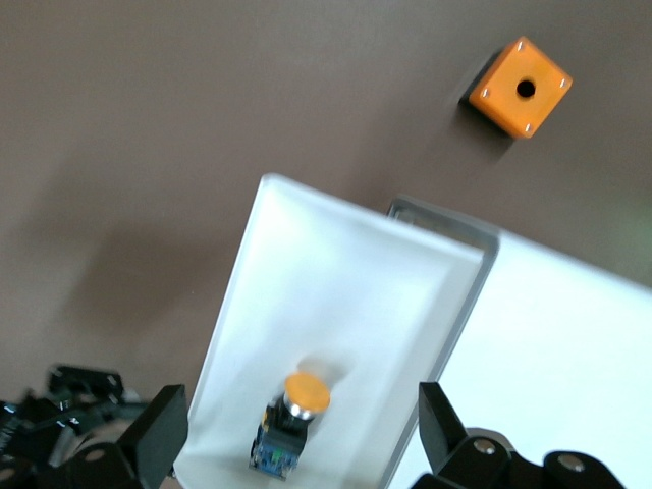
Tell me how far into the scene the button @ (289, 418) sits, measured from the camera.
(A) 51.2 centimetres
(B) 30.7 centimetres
(B)
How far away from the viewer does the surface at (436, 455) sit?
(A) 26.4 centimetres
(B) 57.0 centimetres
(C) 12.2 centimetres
(C)
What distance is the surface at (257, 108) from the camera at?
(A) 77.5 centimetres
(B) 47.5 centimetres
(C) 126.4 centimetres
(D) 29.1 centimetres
(B)
